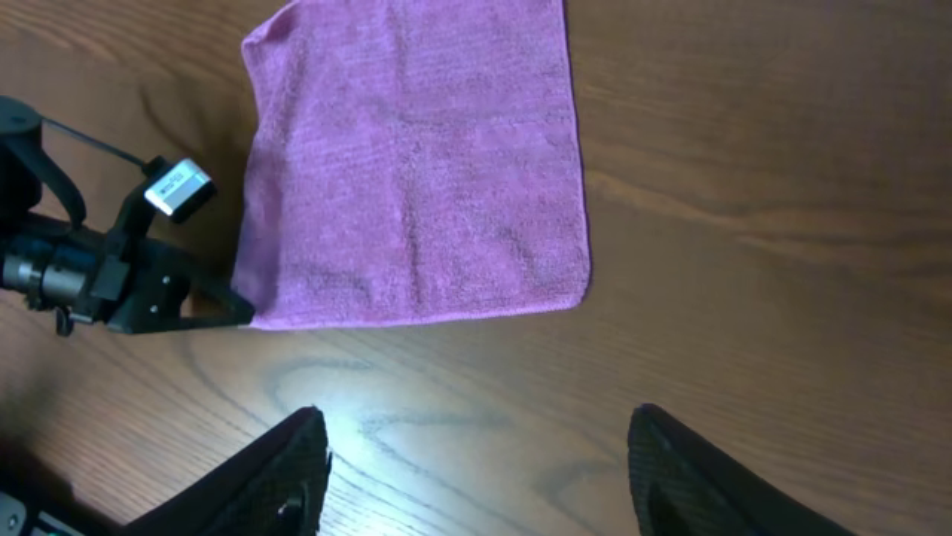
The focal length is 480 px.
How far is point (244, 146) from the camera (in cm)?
43.5
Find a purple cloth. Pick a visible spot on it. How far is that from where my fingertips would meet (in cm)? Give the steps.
Where the fingertips would meet: pixel (470, 443), depth ≈ 9.5 cm
Purple cloth: pixel (414, 224), depth ≈ 39.0 cm
Forward = object depth - fingertip depth = 39.0 - 9.5 = 29.5 cm
Right of the fingertips ≈ -4.6 cm
Down from the fingertips ≈ -6.9 cm
Straight-line distance = sqrt(forward^2 + right^2 + down^2) = sqrt(29.5^2 + (-4.6)^2 + (-6.9)^2) = 30.6 cm
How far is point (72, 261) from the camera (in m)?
0.33
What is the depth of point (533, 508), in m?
0.34
